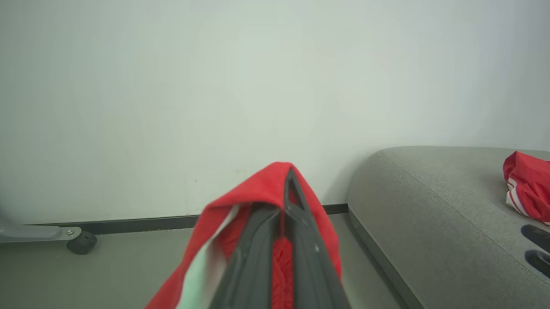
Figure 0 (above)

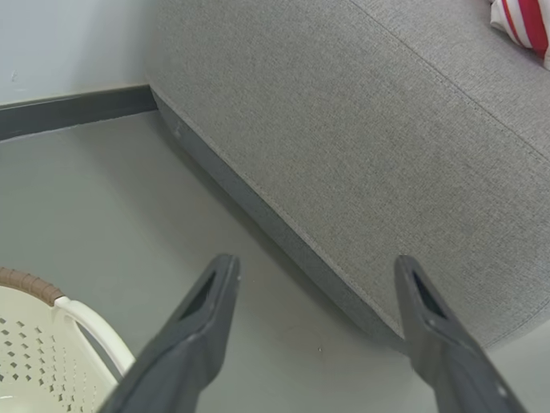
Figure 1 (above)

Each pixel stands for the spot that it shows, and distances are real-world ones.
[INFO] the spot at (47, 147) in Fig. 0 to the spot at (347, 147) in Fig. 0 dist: 794 millimetres
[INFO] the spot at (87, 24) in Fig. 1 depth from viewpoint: 511 millimetres
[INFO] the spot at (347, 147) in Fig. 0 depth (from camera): 717 millimetres
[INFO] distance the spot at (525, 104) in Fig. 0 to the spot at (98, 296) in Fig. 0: 1547 millimetres
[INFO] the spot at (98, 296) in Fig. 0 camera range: 484 millimetres
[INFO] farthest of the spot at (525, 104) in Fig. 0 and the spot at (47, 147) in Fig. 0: The spot at (525, 104) in Fig. 0
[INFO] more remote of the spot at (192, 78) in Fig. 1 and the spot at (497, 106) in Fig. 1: The spot at (192, 78) in Fig. 1
